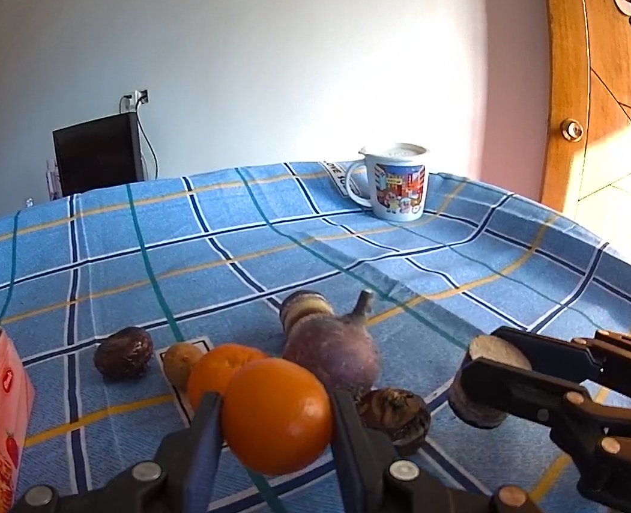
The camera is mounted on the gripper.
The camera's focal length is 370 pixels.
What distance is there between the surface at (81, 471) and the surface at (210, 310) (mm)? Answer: 158 mm
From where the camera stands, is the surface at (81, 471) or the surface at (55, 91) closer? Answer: the surface at (81, 471)
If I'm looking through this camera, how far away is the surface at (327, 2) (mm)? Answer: 1077 mm
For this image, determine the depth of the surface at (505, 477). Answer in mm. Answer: 134 mm
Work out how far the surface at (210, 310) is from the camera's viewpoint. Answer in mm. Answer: 267 mm
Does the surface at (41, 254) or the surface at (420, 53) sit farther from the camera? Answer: the surface at (420, 53)
